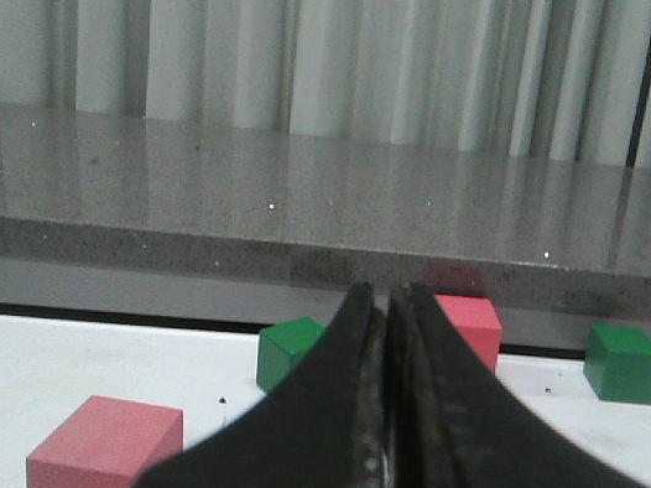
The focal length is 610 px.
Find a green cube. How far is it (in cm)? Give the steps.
Position in the image: (624, 359)
Endpoints: (619, 400), (627, 327)
Size in pixels = √((627 - 619)² + (400 - 327)²) = 73 px
True size ≈ 6.4 cm
Distance = focal length × true size / size in pixels = 610 × 6.4 / 73 = 53.5 cm
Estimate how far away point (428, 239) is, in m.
0.61
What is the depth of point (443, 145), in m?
1.21
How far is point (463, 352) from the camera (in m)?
0.09
